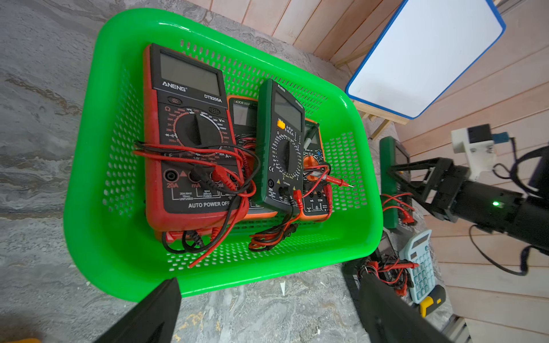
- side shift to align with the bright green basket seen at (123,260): Left: 10.9cm
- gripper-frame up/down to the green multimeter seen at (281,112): Up: 4.0cm
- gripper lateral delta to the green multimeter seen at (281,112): Right: 1.6cm
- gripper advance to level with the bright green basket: 3.9cm
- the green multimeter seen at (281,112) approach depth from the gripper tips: 21.3cm
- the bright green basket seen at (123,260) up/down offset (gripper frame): Down: 2.9cm
